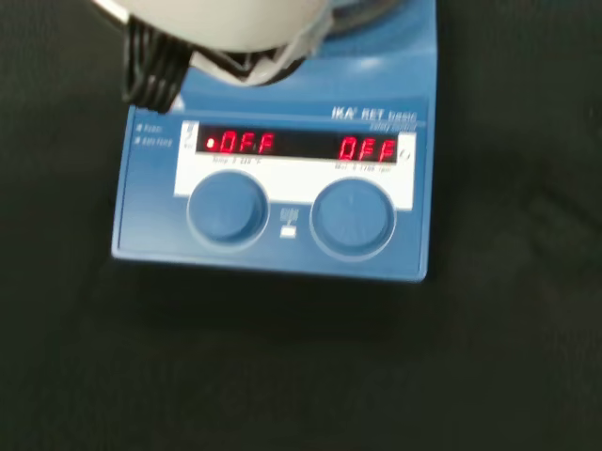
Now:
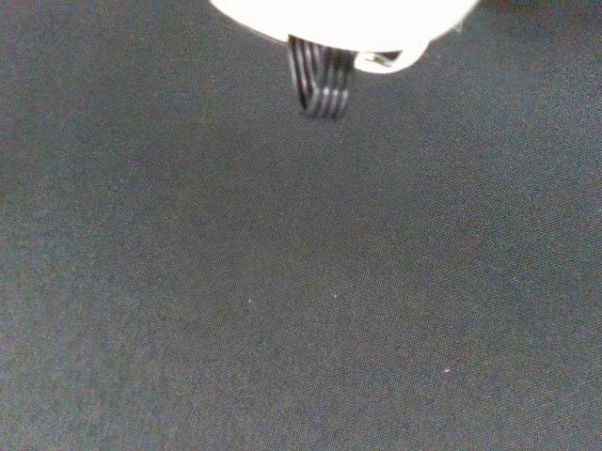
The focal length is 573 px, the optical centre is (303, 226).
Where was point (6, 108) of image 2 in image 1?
out of view
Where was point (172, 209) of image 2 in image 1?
out of view
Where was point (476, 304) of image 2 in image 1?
out of view
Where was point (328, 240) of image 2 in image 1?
out of view
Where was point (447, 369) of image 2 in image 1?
out of view
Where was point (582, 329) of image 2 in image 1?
out of view
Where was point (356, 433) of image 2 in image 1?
out of view
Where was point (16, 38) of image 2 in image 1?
out of view
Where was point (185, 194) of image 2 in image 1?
out of view
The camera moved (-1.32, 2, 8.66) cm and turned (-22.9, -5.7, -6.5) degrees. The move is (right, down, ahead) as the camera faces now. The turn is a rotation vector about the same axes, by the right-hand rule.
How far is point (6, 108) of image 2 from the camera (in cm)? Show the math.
Same point in image 1: out of view, so can't triangulate
Depth by eye ≈ 21.9 cm
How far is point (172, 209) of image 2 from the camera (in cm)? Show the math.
Same point in image 1: out of view, so can't triangulate
Depth by eye ≈ 20.9 cm
